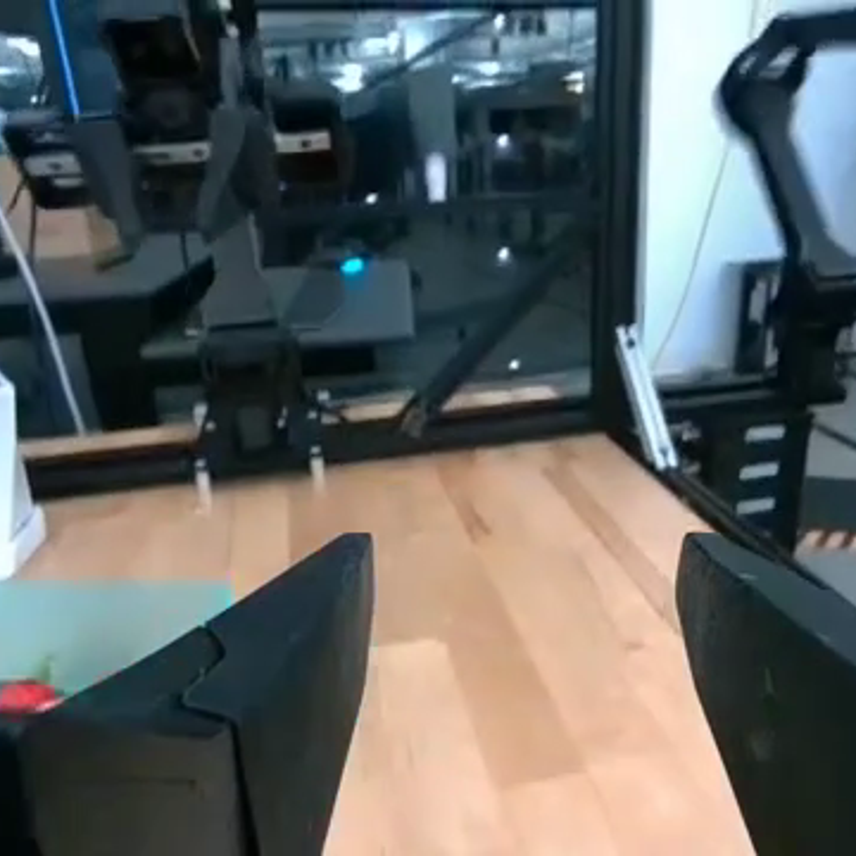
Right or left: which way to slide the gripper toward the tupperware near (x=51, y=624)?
left
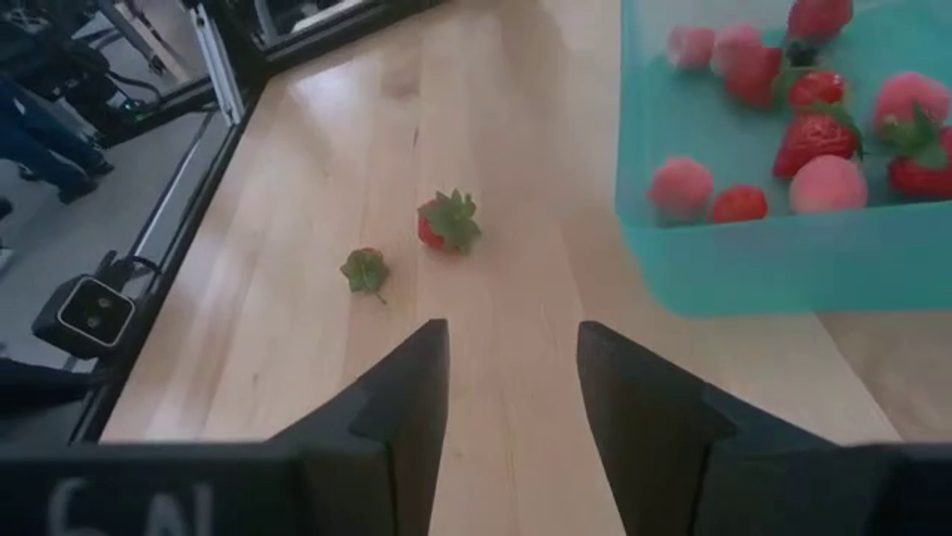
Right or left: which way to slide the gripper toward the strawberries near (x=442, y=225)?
left
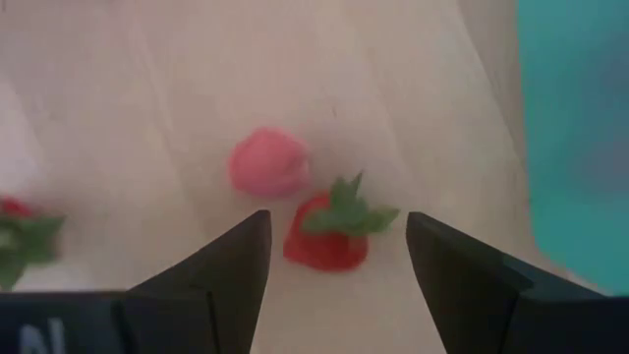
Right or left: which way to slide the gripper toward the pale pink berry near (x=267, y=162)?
left
